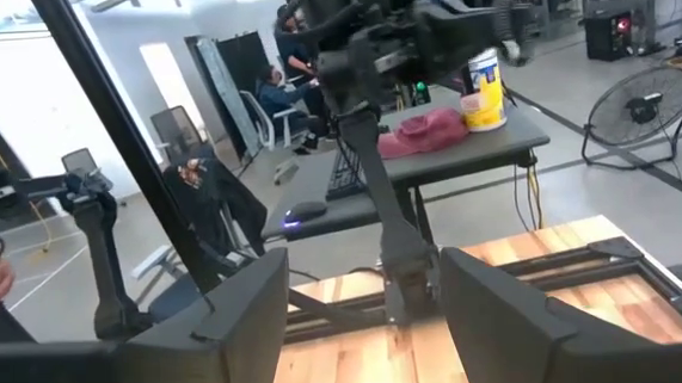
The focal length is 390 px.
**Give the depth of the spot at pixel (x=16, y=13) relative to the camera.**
424.9 centimeters

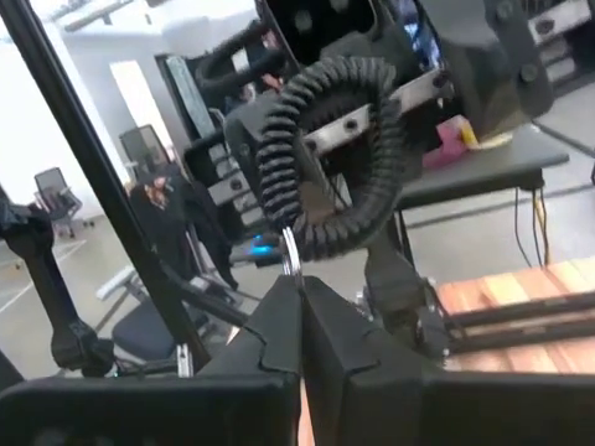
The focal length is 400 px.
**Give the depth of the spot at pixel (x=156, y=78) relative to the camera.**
508.1 centimeters

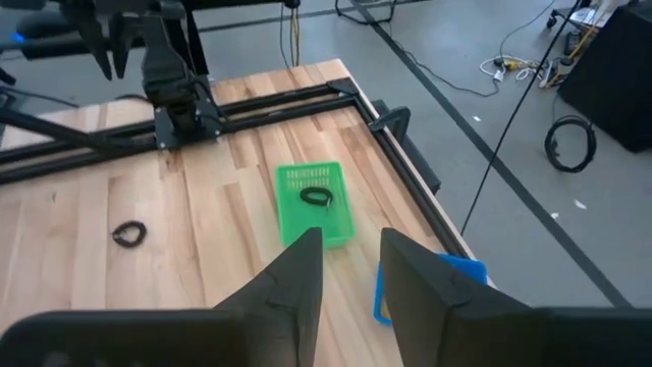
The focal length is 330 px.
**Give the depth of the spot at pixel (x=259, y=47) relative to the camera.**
239.1 centimeters

